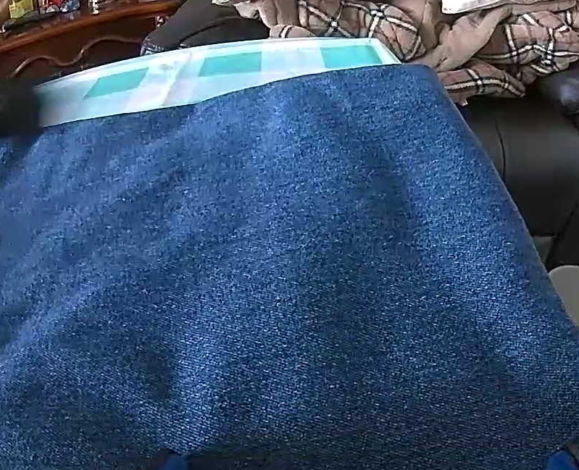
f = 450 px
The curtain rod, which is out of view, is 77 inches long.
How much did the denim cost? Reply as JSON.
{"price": null, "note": "can't tell from the photo"}
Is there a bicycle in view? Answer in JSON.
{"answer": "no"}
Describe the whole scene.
A large piece of blue denim fabric fills most of the view, lying over a surface with a teal and white checked pattern. Behind it are a dark leather-like seat with beige and plaid fabric piled on it, and a brown wooden piece of furniture with small items on top.
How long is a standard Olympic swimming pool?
A standard Olympic swimming pool is 50 metres long.
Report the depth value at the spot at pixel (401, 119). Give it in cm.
approximately 17.4 centimeters
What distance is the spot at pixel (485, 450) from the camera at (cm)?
approximately 9.8 centimeters
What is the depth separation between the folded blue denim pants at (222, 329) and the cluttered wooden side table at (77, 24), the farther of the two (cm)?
approximately 78.0 centimeters
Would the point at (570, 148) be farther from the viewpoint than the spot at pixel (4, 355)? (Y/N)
Y
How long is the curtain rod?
77 inches
